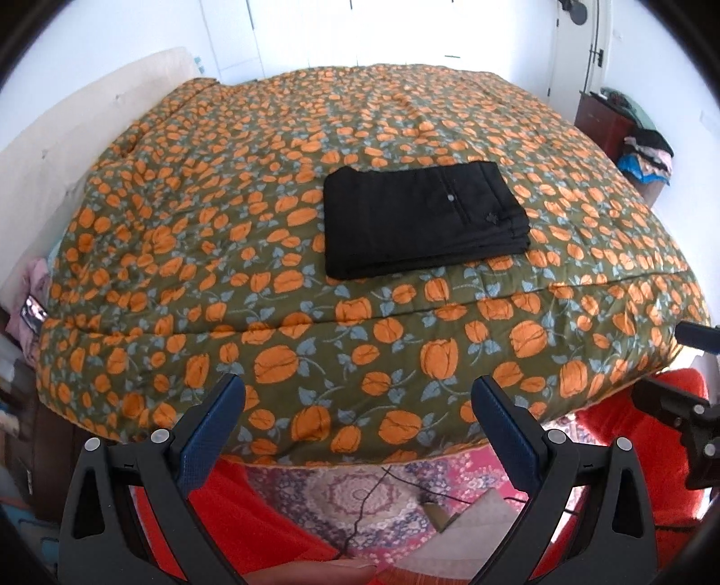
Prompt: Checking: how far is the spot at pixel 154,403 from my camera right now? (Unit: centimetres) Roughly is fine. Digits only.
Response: 30

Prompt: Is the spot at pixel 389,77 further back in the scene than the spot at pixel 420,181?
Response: Yep.

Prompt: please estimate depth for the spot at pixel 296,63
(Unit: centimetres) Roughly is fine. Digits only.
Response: 163

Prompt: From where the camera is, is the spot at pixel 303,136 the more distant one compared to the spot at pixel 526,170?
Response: Yep.

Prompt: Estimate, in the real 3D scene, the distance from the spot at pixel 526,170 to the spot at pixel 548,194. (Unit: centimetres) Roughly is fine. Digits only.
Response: 9

